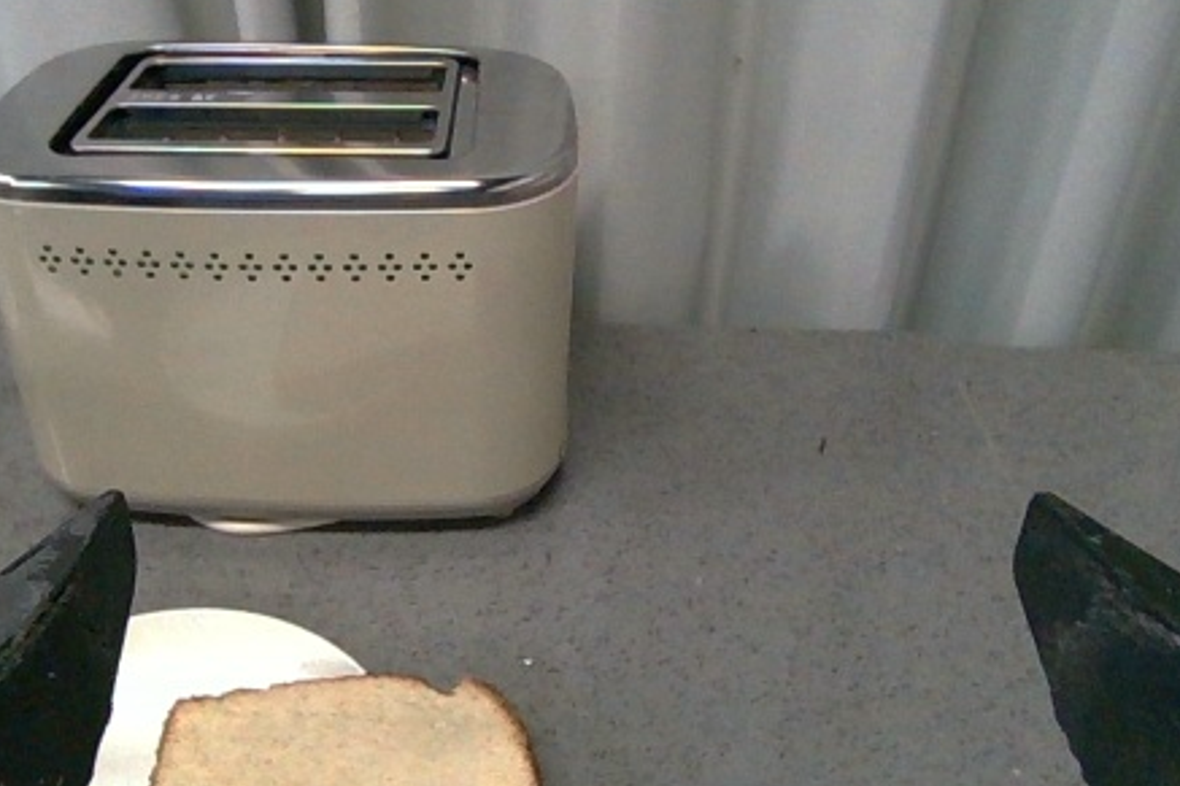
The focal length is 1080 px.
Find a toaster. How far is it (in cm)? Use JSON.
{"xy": [282, 266], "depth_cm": 41.2}
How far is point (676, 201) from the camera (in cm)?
63.2
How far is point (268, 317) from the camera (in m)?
0.424
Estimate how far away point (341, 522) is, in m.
0.502
